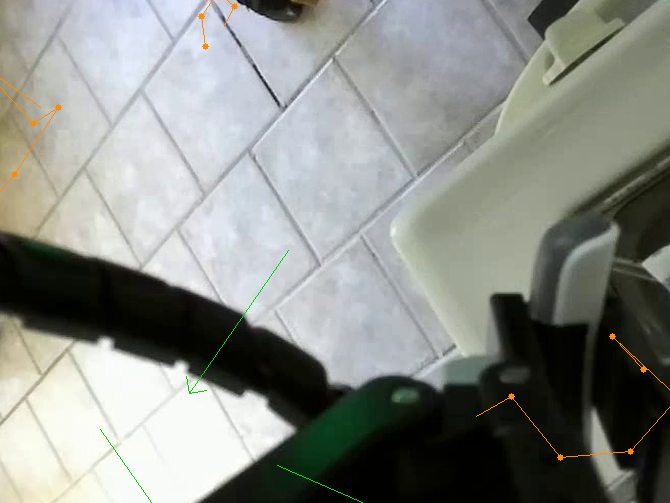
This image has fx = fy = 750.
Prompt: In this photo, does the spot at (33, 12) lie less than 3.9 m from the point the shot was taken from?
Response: Yes.

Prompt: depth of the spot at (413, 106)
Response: 1.39 m.

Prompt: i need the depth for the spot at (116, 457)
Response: 2.12 m.

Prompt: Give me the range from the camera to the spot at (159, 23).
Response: 1.76 m.

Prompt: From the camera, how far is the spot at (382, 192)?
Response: 1.46 m.

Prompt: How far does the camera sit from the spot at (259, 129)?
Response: 1.63 m.

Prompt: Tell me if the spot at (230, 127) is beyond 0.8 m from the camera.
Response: Yes.

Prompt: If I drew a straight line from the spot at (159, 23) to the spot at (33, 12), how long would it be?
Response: 0.45 m.

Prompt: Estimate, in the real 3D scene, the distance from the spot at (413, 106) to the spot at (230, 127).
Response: 0.47 m.

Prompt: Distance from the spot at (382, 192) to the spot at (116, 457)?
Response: 1.17 m.

